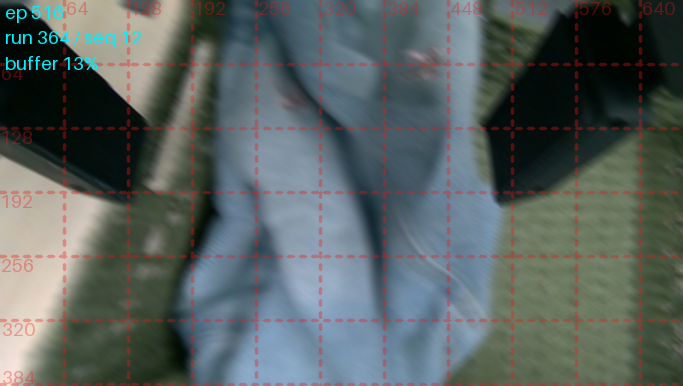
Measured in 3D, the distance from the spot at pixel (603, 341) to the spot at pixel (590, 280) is 4.5 cm.
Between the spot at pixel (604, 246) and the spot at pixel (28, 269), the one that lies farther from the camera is the spot at pixel (604, 246).
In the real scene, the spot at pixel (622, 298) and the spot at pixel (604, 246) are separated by 4.1 cm, point to point.
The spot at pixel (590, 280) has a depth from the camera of 27.2 cm.
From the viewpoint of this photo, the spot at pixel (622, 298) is 27.3 cm away.
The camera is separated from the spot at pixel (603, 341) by 26.3 cm.
